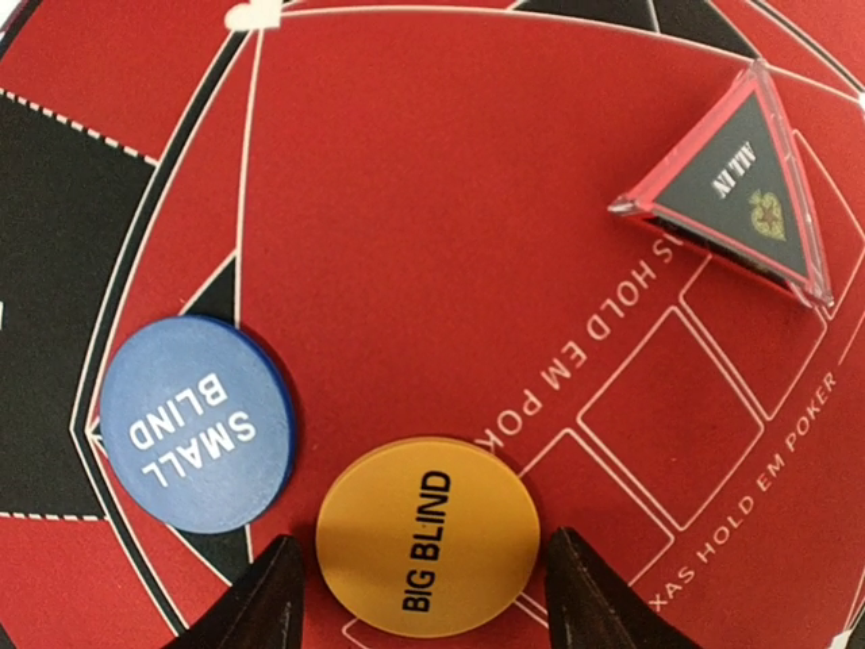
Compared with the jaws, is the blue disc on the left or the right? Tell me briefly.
Left, as far as I can tell.
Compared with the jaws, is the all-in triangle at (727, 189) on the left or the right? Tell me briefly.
Right, as far as I can tell.
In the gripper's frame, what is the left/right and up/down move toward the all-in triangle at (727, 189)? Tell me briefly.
Move 7.3 cm right and 7.5 cm up.
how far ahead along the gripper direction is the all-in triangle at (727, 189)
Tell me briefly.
3.5 cm or so.
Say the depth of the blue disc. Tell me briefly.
The camera is 9.0 cm from the blue disc.
